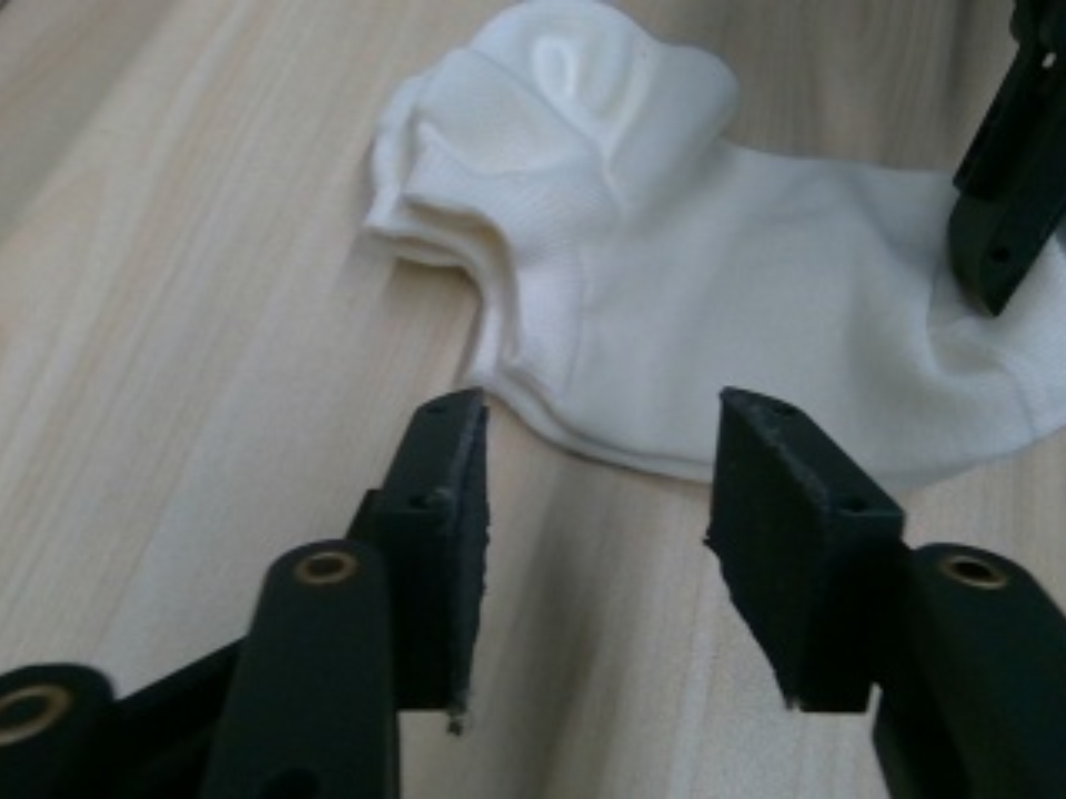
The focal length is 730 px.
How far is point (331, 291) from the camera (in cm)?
15.8
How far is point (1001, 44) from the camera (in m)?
0.204
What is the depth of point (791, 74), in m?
0.193
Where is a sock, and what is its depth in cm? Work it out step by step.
Position in the image: (701, 314)
Endpoints: (377, 125), (1031, 442)
Size in the image = √((1031 − 377)² + (442 − 125)²) = 727 px
True size ≈ 14.8 cm
Distance from the camera = focal length × true size ÷ size in the image = 730 × 14.8 ÷ 727 = 14.9 cm
